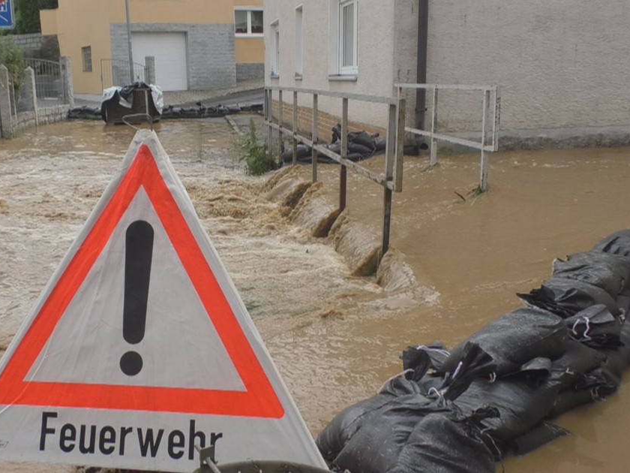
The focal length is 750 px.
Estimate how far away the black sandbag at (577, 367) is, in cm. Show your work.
Edge pixels: (590, 347), (560, 389)
True span ≈ 20.3 cm
Span in pixels = sqrt((590 - 560)^2 + (389 - 347)^2) = 52 px
Distance from the camera = focal length * true span / span in pixels = 750 * 20.3 / 52 = 292.8 cm
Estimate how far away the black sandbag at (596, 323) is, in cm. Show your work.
Edge pixels: (565, 322), (622, 322)
True span ≈ 23.8 cm
Span in pixels = 622 - 565 = 57 px
Distance from the camera = focal length * true span / span in pixels = 750 * 23.8 / 57 = 313.2 cm
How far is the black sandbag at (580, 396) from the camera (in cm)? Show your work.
Edge pixels: (549, 413), (621, 379)
True span ≈ 31.6 cm
Span in pixels = sqrt((621 - 549)^2 + (413 - 379)^2) = 80 px
Distance from the camera = focal length * true span / span in pixels = 750 * 31.6 / 80 = 296.2 cm
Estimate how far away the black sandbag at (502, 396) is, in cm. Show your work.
Edge pixels: (450, 402), (556, 402)
True span ≈ 37.9 cm
Span in pixels = 556 - 450 = 106 px
Distance from the camera = focal length * true span / span in pixels = 750 * 37.9 / 106 = 268.2 cm
